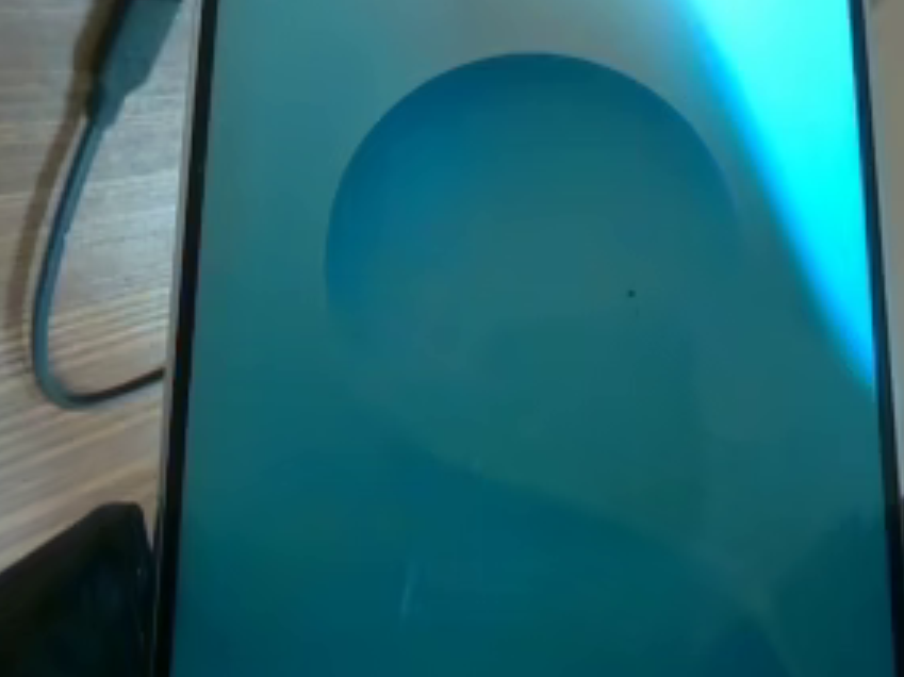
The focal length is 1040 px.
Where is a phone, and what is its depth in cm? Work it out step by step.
Position in the image: (538, 522)
Edge pixels: (177, 295), (880, 295)
Size in pixels = 880 − 177 = 703 px
Physical size ≈ 6.4 cm
Depth = focal length × physical size / size in pixels = 1040 × 6.4 / 703 = 9.5 cm
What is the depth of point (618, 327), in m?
0.094
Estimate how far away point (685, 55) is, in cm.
9.8
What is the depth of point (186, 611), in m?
0.089
